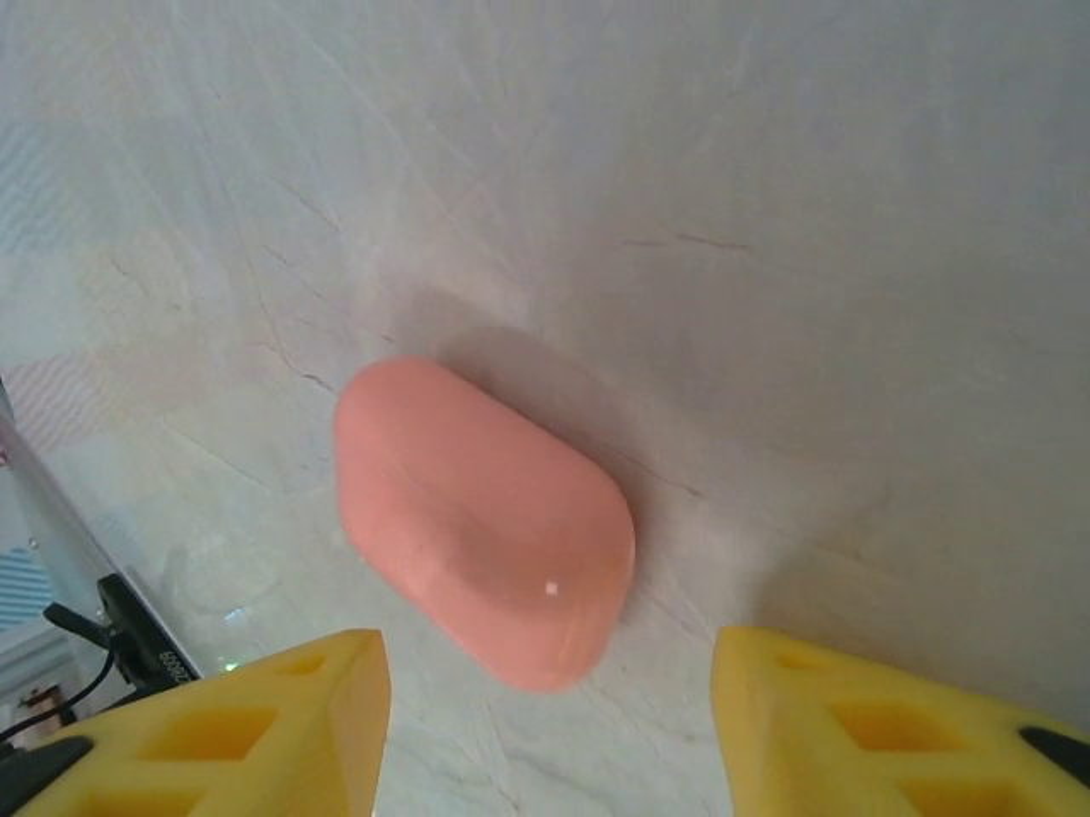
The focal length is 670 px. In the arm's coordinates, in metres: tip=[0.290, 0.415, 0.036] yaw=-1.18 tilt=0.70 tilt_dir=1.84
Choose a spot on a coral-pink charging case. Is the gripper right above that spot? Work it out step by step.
Coral-pink charging case: pixel (486, 519)
Where the gripper would land: (573, 641)
Gap right in the image ≈ -0.014 m
Gap up in the image ≈ 0.016 m
Image right, in the arm's axes = (cos(yaw), sin(yaw)) = (cos(-1.18), sin(-1.18)) = (0.381, -0.925)
Image up, in the arm's axes = (-sin(yaw), cos(yaw)) = (0.925, 0.381)
Move = gap right × image right + gap up × image up = -0.014 × (0.381, -0.925) + 0.016 × (0.925, 0.381) = (0.009, 0.019) m
Target = tip + move = (0.290, 0.415) + (0.009, 0.019) = (0.299, 0.434) m
Distance to move = √(0.009² + 0.019²) = 0.021 m
Lined up (within 0.02 m)? 0.021 ≥ 0.02, so no
